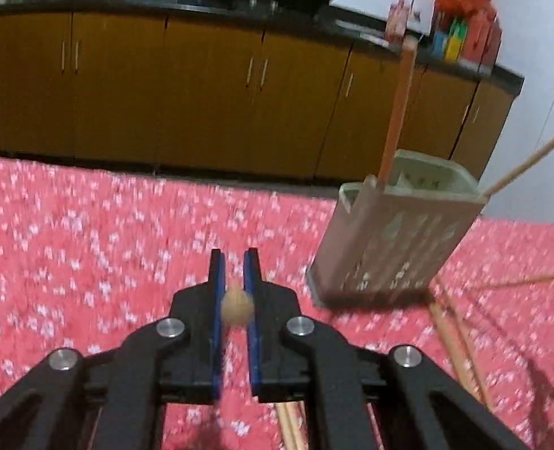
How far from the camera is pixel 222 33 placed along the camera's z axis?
3.808 ft

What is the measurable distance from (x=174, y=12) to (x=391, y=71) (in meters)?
0.971

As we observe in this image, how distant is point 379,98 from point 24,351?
5.221 feet

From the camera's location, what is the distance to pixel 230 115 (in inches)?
54.90

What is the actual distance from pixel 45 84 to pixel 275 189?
1.156 metres

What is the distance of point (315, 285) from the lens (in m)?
0.342

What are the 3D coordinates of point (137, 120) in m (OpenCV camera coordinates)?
(-0.580, -0.430, 1.315)

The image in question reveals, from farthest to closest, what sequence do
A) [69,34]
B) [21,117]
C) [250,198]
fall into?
[21,117]
[69,34]
[250,198]

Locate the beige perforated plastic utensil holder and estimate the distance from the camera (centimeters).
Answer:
[390, 235], 27.9 centimeters

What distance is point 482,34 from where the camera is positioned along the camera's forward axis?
1521mm

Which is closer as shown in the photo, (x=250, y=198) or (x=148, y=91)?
(x=250, y=198)

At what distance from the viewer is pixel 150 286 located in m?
0.299

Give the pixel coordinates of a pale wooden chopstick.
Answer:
[238, 306]

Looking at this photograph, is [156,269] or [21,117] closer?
[156,269]

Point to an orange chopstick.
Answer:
(399, 106)

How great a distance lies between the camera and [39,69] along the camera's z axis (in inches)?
41.62

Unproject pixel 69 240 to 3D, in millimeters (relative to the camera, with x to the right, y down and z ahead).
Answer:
(-208, 22, 307)

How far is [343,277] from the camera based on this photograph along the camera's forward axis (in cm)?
30.7

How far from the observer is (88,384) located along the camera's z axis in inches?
2.40

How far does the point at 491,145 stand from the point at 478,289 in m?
1.842
